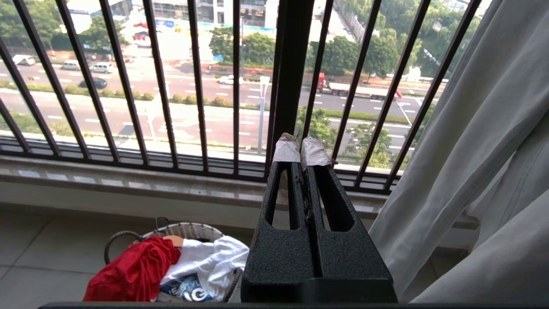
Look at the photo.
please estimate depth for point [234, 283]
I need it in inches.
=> 28.4 inches
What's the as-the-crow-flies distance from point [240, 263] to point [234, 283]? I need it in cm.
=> 5.6 centimeters
